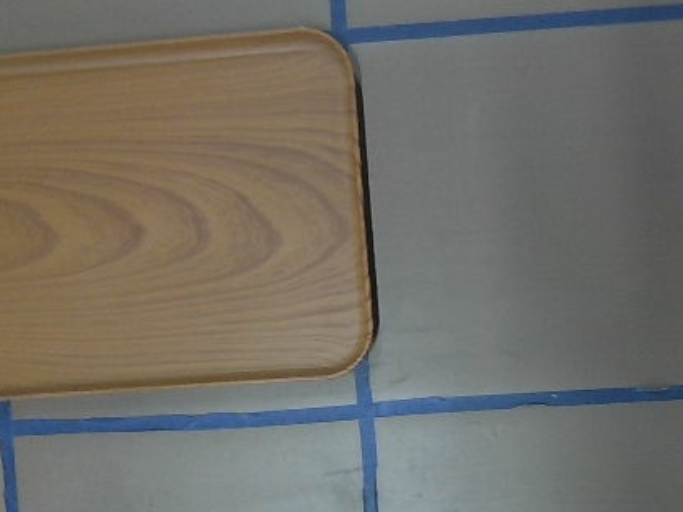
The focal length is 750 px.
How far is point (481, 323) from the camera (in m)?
0.49
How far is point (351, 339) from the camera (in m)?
0.49
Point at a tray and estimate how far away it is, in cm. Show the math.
Position in the image: (145, 214)
Edges: (128, 45), (150, 386)
Size in the image = sqrt((150 - 128)^2 + (386 - 45)^2) = 342 px
Actual size ≈ 22.2 cm
Depth = focal length * actual size / size in the image = 750 * 22.2 / 342 = 48.7 cm
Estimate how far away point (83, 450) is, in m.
0.51
